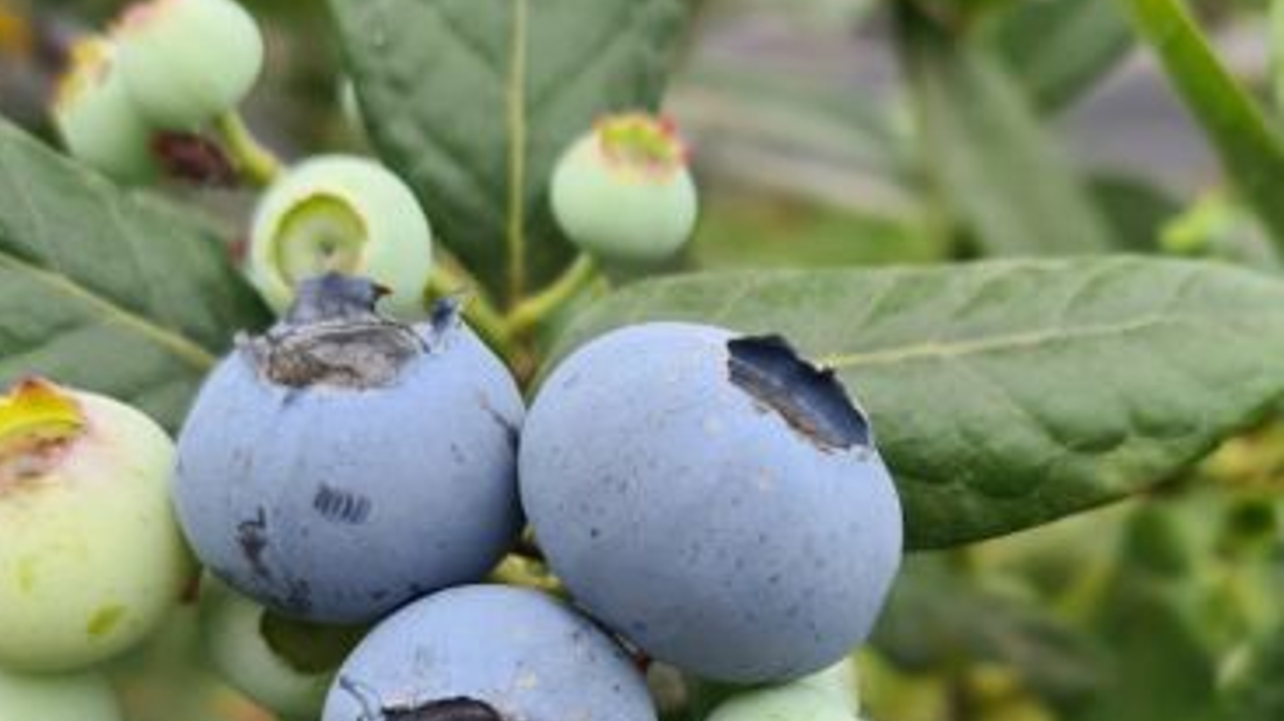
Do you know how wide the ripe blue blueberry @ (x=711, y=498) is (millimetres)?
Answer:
17 millimetres
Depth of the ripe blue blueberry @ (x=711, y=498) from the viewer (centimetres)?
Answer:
14.2 centimetres
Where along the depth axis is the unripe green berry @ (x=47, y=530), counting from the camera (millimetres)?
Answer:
152 millimetres
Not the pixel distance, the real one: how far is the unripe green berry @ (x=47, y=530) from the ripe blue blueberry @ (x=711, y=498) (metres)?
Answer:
0.031 metres
